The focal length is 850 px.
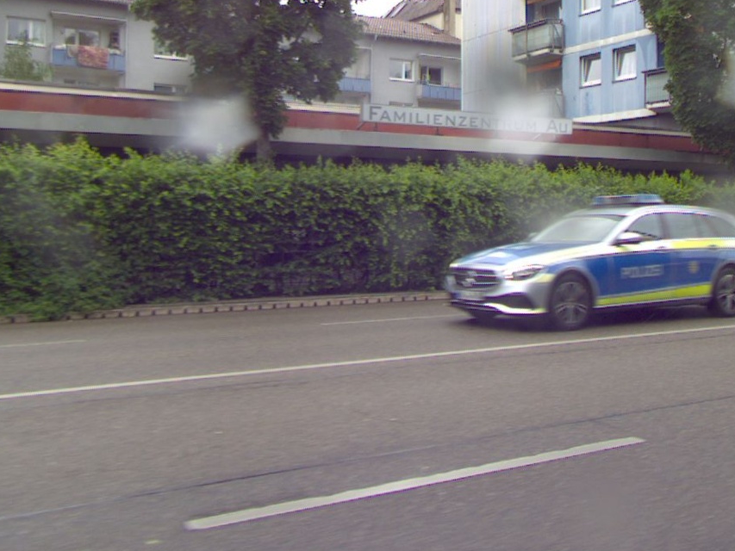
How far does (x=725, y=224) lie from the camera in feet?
35.5

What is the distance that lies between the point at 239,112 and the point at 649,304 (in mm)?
8465

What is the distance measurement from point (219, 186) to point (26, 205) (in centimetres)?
298

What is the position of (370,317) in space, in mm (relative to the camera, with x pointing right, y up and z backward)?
(47, -513, -11233)

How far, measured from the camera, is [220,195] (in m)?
13.9

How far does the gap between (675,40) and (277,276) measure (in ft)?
41.2

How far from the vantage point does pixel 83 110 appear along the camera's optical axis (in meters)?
17.5

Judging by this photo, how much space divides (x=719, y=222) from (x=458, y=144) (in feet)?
27.4

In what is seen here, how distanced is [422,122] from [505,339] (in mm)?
13330

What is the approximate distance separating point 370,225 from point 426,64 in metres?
47.2

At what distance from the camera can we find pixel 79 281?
12.8 metres

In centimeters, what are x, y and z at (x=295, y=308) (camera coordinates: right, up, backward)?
(-107, -46, -1280)

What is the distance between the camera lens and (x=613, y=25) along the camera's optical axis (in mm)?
30729

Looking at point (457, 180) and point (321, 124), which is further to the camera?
point (321, 124)

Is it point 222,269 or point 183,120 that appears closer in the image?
point 222,269

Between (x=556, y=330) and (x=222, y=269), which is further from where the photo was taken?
(x=222, y=269)

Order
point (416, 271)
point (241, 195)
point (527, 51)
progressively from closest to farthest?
1. point (241, 195)
2. point (416, 271)
3. point (527, 51)

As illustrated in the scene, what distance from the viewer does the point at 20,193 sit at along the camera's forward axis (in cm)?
1231

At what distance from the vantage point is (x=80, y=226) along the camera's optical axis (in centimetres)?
1280

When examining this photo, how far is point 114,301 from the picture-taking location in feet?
42.9

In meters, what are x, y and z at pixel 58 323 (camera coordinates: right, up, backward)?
(-4.09, -0.60, -11.32)

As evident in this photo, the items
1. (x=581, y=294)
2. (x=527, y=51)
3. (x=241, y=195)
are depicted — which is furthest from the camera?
(x=527, y=51)

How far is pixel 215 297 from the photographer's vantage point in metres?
13.8
